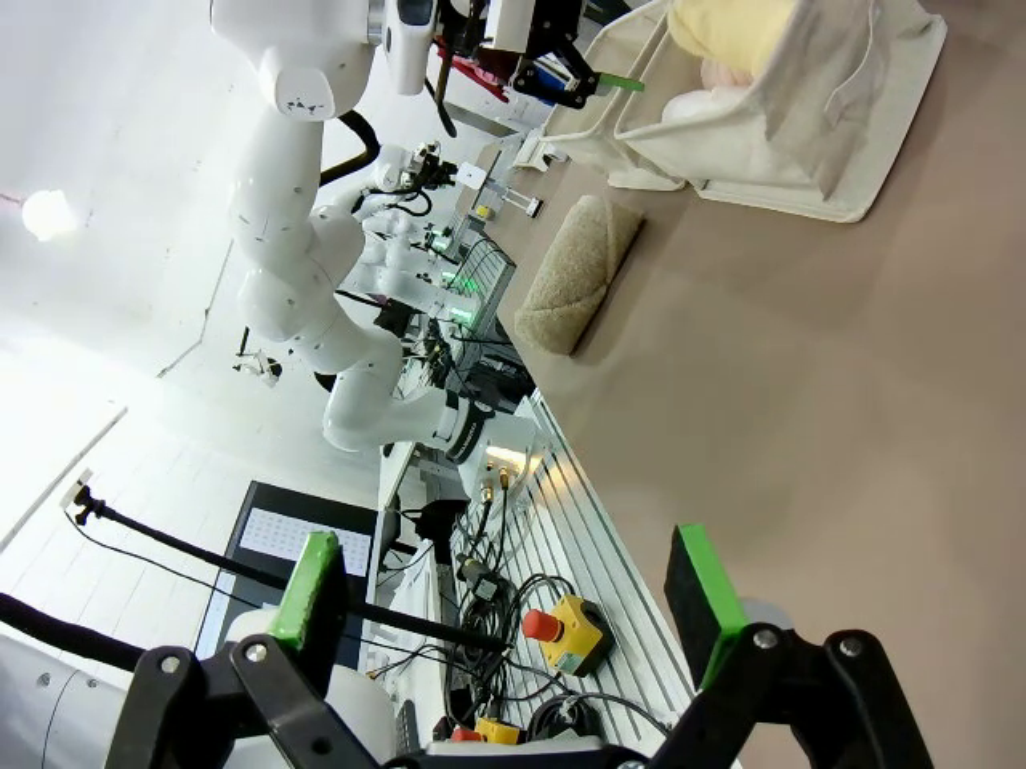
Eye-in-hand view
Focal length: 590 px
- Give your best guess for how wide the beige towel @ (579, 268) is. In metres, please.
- Somewhere near 0.090 metres.
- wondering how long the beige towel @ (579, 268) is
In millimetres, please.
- around 202 millimetres
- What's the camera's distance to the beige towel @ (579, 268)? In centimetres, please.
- Somewhere near 70.7 centimetres.
